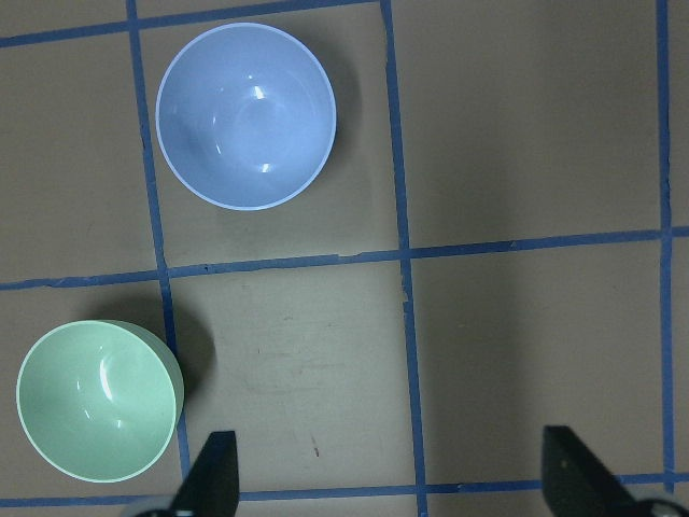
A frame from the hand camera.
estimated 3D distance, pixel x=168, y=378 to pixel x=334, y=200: 0.220 m
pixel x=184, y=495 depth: 0.112 m
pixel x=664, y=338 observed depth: 0.469 m
